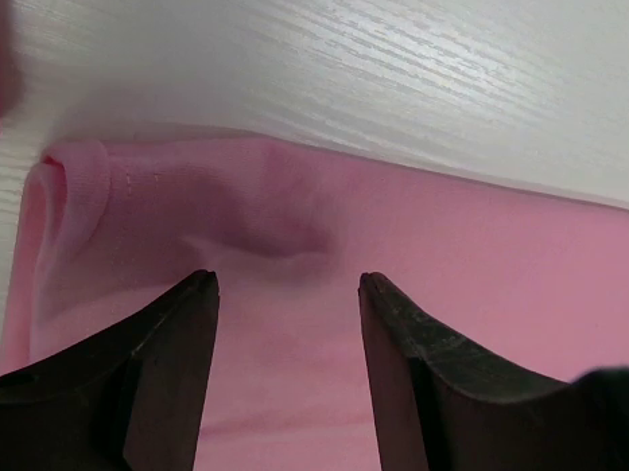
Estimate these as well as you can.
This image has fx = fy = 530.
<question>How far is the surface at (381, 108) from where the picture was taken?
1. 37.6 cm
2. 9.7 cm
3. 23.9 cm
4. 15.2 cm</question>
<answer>4.</answer>
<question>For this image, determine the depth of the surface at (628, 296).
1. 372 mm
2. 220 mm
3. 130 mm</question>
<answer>2.</answer>
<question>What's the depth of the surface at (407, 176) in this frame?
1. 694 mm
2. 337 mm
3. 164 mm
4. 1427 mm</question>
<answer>3.</answer>
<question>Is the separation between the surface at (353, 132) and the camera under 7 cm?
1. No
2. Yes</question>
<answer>1.</answer>
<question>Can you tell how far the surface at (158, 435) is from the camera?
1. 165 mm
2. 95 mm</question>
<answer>2.</answer>
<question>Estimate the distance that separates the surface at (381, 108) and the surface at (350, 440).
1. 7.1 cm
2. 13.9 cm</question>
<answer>2.</answer>
